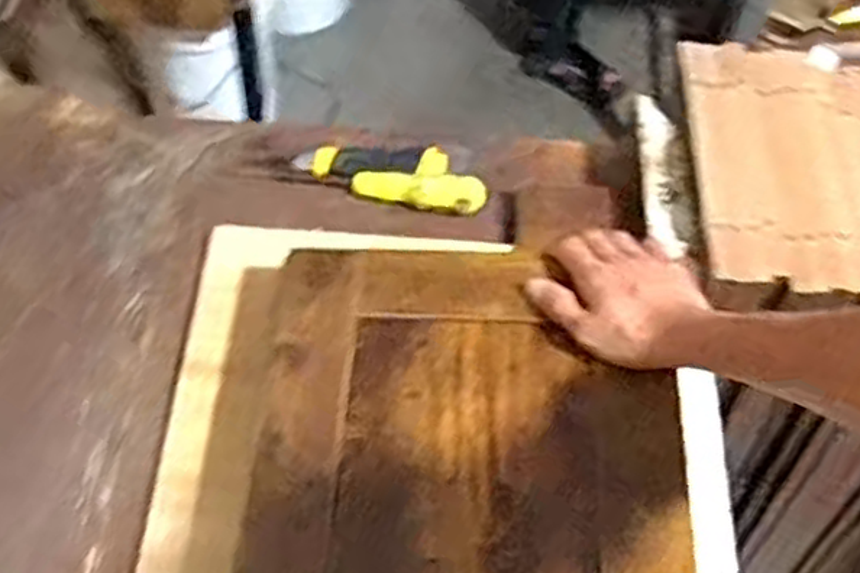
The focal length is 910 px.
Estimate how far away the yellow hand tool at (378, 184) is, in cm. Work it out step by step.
Edge pixels: (289, 161), (488, 191)
Real size across the line of sight ~ 19.1 cm
Size in the image = sqrt((488 - 289)**2 + (191 - 161)**2) = 201 px
Depth = focal length * real size / size in the image = 910 * 19.1 / 201 = 86.5 cm
